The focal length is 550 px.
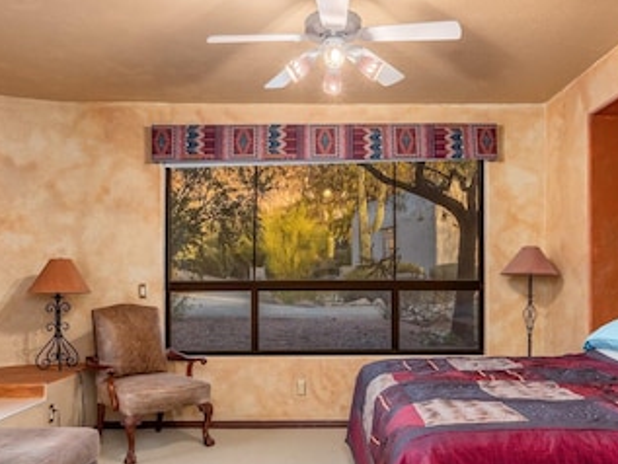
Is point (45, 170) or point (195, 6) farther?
point (45, 170)

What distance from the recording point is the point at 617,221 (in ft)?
12.6

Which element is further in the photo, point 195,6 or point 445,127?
point 445,127

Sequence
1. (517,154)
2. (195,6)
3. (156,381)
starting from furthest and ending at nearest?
(517,154), (156,381), (195,6)

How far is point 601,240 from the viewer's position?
3.83m

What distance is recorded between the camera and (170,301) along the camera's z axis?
4649 mm

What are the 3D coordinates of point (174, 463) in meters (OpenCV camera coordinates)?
(-0.89, 1.54, 3.59)

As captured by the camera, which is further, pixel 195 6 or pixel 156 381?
pixel 156 381

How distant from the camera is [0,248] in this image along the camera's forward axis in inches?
172

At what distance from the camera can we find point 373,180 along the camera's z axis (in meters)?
5.02

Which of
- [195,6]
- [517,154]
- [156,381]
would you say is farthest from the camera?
[517,154]

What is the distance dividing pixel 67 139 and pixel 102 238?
85cm

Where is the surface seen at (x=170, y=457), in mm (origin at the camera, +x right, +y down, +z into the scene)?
(-944, 1553, 3710)

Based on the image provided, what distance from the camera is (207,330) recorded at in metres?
5.88

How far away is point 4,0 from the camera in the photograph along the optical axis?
3032 millimetres

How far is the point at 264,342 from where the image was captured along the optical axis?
463 cm

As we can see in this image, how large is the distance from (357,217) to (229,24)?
2255mm

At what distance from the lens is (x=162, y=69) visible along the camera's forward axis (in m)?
3.90

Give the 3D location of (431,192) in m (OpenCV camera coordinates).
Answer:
(1.13, -0.35, 5.01)

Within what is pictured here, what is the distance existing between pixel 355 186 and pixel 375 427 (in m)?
2.85

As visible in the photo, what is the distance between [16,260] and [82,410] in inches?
50.9

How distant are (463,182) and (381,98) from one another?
110 cm

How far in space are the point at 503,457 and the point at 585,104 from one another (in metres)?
3.06
